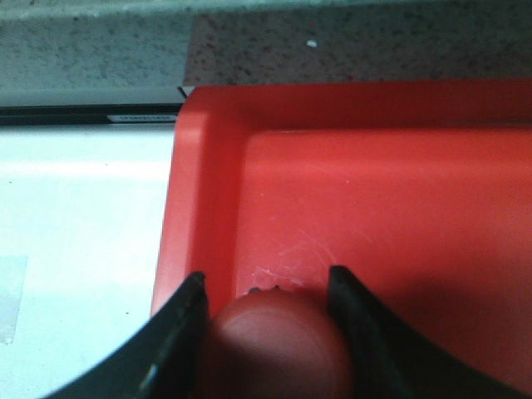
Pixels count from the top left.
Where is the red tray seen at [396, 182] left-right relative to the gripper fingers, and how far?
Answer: Right: 5.5 centimetres
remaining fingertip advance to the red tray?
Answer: About 7.3 centimetres
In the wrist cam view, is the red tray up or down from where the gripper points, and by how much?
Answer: Up: 1.0 centimetres
